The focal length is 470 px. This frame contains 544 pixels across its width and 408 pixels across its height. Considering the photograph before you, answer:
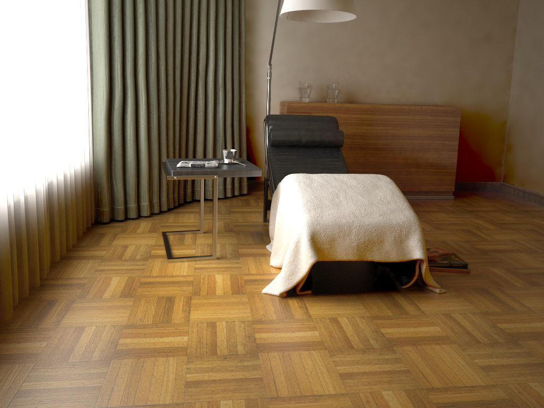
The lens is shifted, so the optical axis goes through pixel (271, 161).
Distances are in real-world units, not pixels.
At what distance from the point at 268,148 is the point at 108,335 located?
79.2 inches

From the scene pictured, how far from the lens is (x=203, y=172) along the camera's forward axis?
264 cm

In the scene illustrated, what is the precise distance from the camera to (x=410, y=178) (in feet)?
14.6

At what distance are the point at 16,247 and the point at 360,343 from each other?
58.6 inches

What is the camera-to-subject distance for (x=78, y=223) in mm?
2899

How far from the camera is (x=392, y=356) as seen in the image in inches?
68.5

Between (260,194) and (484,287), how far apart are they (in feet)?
8.11

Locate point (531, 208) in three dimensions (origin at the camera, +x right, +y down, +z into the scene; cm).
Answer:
(237, 43, 428)

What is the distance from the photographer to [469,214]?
3.98m

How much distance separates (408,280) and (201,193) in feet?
4.80

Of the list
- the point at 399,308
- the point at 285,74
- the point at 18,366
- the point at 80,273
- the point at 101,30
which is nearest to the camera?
the point at 18,366

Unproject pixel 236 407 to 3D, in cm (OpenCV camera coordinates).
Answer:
(-11, 75, 143)

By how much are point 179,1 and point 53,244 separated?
2.10m

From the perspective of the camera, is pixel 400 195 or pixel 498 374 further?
pixel 400 195

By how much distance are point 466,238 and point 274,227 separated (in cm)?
140

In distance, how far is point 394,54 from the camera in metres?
4.72

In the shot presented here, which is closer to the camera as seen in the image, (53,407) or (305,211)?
(53,407)

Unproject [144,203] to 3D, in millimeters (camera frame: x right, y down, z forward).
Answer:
(-957, 314, 3516)

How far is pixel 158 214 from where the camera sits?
3.66 metres

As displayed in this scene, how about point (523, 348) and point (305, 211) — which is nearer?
point (523, 348)

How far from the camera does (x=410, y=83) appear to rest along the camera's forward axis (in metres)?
4.79

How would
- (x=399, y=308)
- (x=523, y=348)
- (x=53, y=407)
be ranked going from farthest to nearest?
(x=399, y=308) > (x=523, y=348) > (x=53, y=407)

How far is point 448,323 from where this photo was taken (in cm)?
201
